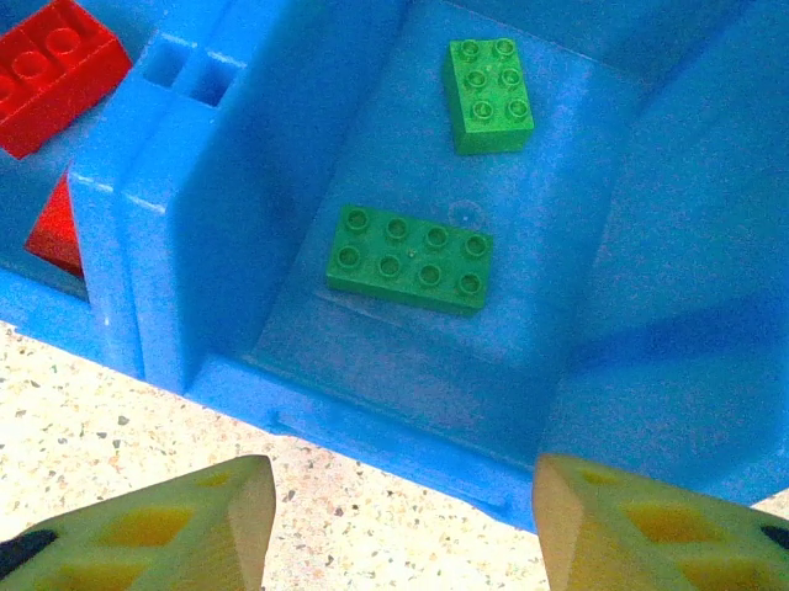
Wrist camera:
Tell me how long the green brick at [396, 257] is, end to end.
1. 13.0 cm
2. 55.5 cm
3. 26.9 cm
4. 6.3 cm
4. 6.3 cm

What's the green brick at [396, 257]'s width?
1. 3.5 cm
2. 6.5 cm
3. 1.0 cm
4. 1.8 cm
1. 3.5 cm

